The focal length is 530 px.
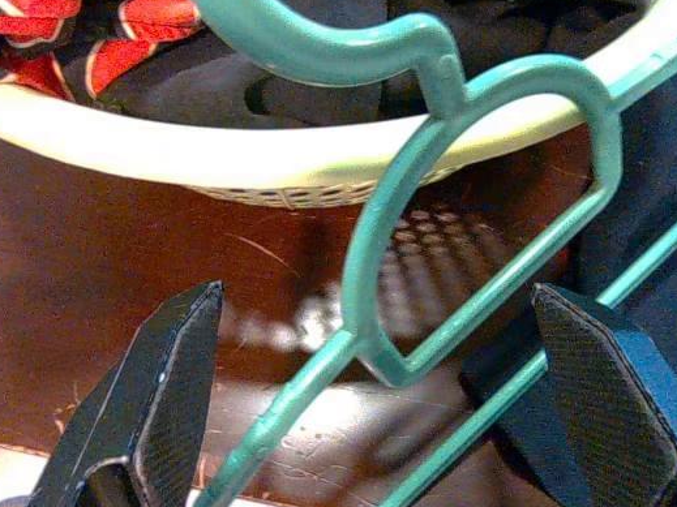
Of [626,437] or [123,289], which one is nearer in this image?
[626,437]

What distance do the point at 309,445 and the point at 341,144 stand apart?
0.101 meters

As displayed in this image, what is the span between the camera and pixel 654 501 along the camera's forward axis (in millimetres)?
71

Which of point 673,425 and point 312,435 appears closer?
point 673,425

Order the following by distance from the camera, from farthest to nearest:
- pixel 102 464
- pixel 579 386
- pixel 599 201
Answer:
pixel 599 201 → pixel 579 386 → pixel 102 464

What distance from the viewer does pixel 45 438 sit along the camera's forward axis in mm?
169

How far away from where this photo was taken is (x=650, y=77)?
112mm

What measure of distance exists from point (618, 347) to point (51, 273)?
0.185m

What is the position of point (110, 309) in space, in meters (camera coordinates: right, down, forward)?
(-0.080, 0.020, 0.185)

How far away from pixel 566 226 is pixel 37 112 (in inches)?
5.43

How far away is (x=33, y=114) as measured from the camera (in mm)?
112

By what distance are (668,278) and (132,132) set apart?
0.549 ft

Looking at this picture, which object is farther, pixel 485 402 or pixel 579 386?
pixel 485 402

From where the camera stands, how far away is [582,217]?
148 mm

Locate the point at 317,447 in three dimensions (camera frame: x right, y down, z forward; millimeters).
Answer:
(-6, 60, 165)

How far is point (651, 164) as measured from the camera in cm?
18.5

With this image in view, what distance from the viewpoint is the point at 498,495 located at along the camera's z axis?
6.09 inches

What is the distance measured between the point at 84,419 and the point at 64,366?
12.5 centimetres

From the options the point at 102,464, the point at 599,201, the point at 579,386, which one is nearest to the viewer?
the point at 102,464

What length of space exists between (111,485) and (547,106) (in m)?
0.102

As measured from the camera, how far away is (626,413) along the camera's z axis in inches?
3.05

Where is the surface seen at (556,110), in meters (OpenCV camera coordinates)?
(0.046, -0.030, 0.109)

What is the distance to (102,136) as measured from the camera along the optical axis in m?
0.110
